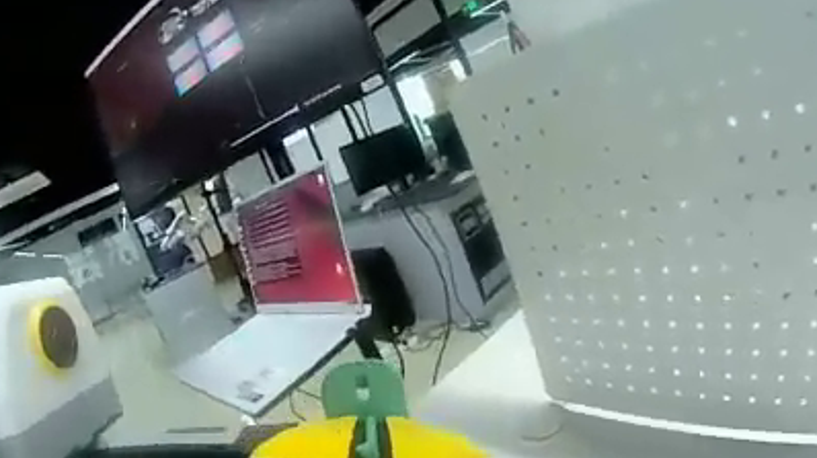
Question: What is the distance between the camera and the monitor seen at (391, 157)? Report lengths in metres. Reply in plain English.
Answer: The distance from the camera to the monitor seen at (391, 157) is 2.990 m.

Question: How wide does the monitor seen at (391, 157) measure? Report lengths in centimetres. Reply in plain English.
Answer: Edge to edge, the monitor seen at (391, 157) spans 35.3 cm.

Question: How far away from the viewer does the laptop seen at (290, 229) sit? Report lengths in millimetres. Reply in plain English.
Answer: The laptop seen at (290, 229) sits 776 mm from the camera.

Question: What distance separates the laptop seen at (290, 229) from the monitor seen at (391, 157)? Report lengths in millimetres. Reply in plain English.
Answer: The distance from the laptop seen at (290, 229) to the monitor seen at (391, 157) is 2276 mm.

